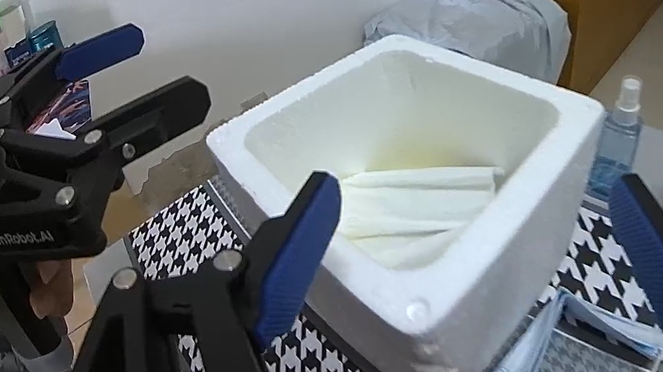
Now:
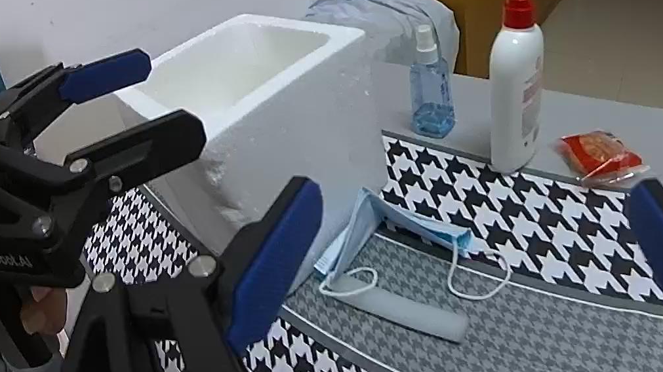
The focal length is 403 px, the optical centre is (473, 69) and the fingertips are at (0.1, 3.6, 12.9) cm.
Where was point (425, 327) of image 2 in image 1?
out of view
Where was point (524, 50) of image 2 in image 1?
out of view
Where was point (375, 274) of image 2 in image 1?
out of view
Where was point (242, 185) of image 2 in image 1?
[457, 347]
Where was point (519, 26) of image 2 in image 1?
out of view
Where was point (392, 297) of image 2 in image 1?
out of view
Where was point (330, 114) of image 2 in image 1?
[554, 216]
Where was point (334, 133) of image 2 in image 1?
[549, 235]
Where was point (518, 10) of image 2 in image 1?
out of view
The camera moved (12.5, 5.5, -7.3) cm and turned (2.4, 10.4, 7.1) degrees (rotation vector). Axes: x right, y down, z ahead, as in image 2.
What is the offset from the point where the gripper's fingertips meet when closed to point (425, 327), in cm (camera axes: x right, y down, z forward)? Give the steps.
In image 1: out of view, so can't triangulate
Depth ≈ 24.0 cm
Right of the camera ≈ -3.4 cm
Down from the camera ≈ 18.2 cm
Offset = (right, down, depth) − fingertips = (-3.4, 18.2, 24.0) − (0.1, 3.6, 12.9) = (-3.5, 14.6, 11.1) cm
Between the fingers? no
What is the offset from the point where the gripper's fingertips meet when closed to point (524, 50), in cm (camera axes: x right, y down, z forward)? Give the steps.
In image 1: out of view, so can't triangulate
Depth ≈ 34.0 cm
Right of the camera = (x − centre x) × depth / focal length = (524 − 473) × 34.0 / 403 = 4.3 cm
Down from the camera = (y − centre y) × depth / focal length = (50 − 69) × 34.0 / 403 = -1.6 cm
Offset = (right, down, depth) − fingertips = (4.3, -1.6, 34.0) − (0.1, 3.6, 12.9) = (4.2, -5.2, 21.1) cm
Between the fingers? no
